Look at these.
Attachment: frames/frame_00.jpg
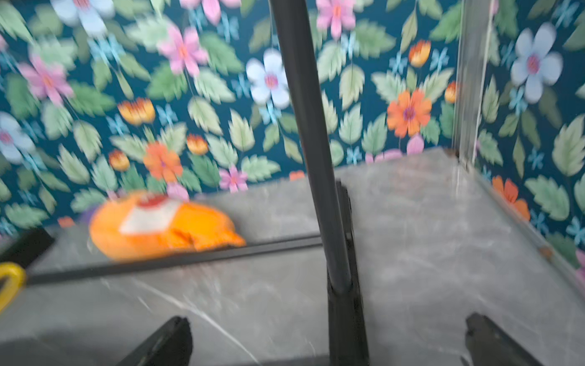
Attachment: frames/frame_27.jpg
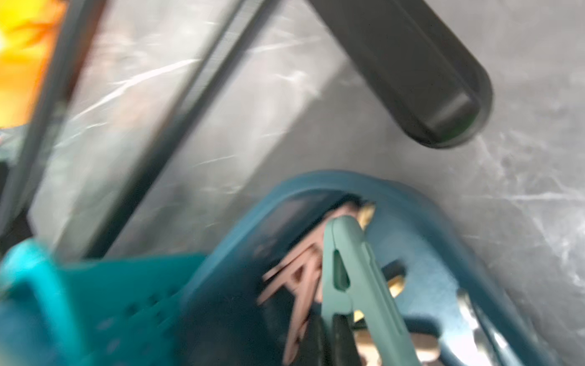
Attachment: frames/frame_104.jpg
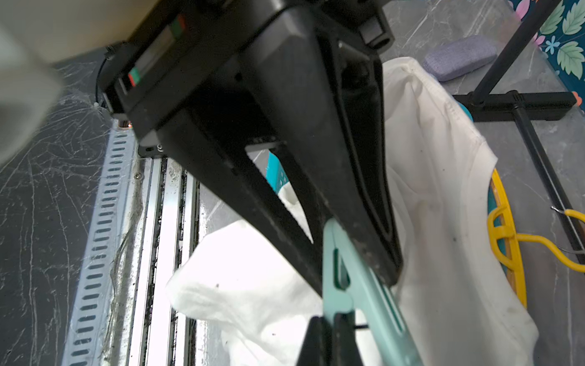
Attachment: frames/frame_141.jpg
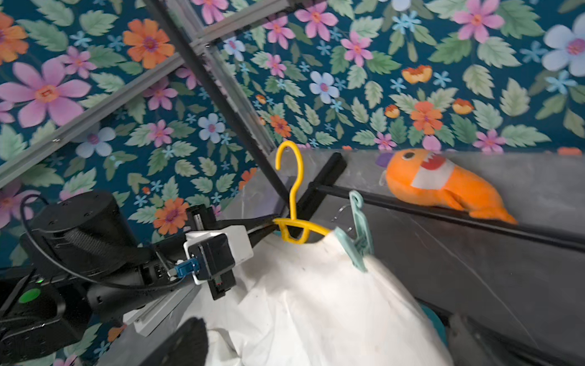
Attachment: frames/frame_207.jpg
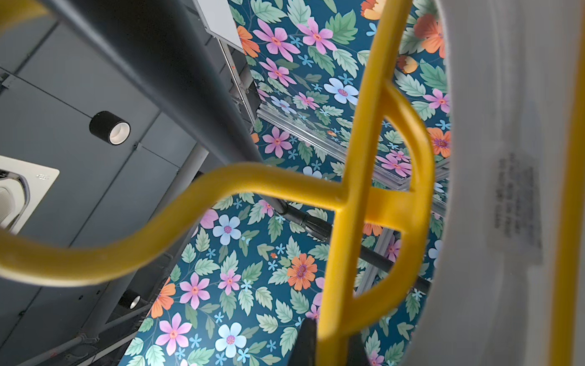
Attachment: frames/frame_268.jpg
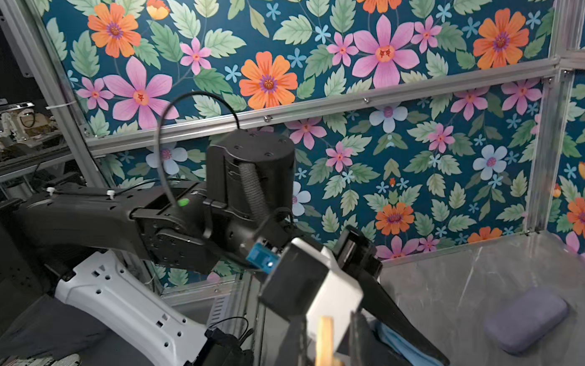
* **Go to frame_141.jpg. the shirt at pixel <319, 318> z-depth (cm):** 26.6
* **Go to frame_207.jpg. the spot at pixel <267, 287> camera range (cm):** 87.1
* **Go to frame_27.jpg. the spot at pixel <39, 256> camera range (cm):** 14.1
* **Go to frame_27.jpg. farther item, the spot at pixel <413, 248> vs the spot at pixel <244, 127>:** spot at pixel <244, 127>
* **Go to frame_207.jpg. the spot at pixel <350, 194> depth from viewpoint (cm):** 7.6
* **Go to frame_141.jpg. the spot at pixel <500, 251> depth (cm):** 41.7
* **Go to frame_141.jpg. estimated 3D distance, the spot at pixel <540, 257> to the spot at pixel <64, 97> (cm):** 94.5
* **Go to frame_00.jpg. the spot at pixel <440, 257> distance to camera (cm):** 33.5
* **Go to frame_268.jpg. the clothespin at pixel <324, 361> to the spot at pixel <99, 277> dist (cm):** 39.2
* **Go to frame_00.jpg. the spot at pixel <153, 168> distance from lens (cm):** 58.2
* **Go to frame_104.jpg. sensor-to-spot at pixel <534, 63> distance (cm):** 54.9
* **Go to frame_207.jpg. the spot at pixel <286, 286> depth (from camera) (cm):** 87.2
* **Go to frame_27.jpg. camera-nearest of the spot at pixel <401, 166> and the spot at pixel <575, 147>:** spot at pixel <575, 147>
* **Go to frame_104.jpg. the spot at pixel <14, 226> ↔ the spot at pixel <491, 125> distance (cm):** 75.6
